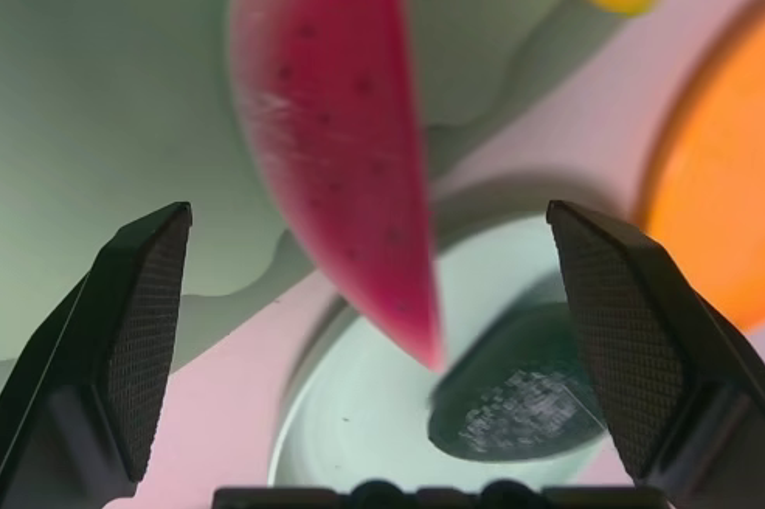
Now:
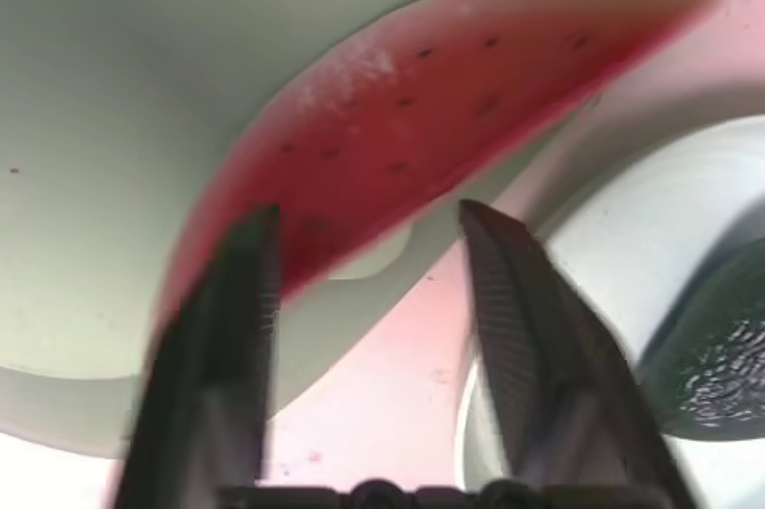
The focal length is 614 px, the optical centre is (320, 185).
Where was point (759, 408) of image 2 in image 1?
[518, 442]
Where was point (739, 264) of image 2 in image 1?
[526, 324]
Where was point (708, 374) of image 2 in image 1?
[486, 410]
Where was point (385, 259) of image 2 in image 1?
[243, 282]
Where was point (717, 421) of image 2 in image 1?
[486, 448]
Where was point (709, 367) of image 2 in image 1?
[487, 403]
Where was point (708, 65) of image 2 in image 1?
[537, 161]
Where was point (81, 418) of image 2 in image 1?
out of view
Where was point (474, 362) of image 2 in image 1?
[301, 379]
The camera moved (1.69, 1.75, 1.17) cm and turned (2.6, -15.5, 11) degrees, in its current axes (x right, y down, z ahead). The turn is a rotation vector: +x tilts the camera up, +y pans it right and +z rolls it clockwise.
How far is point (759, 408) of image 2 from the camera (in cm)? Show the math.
Same point in image 1: (518, 442)
Lens distortion: small
Corrected for the turn = (518, 442) rotated by (-2.6, 15.5, -11) degrees = (791, 450)
Disparity in y = 450 − 408 = 42 px
Pixels from centre = 450 − 185 = 265 px
Depth = (focal length × move down − pixels from centre × move ahead) ÷ disparity = (614 × 1.75 − 265 × 1.17) ÷ 42 = (1074.5 − 310.05) ÷ 42 = 764.45 ÷ 42 = 18.2 cm
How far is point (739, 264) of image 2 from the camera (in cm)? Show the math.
Same point in image 1: (526, 324)
Lens distortion: small
Corrected for the turn = (526, 324) rotated by (-2.6, 15.5, -11) degrees = (769, 310)
Disparity in y = 310 − 264 = 46 px
Pixels from centre = 310 − 185 = 125 px
Depth = (focal length × move down − pixels from centre × move ahead) ÷ disparity = (614 × 1.75 − 125 × 1.17) ÷ 46 = (1074.5 − 146.25) ÷ 46 = 928.25 ÷ 46 = 20.2 cm
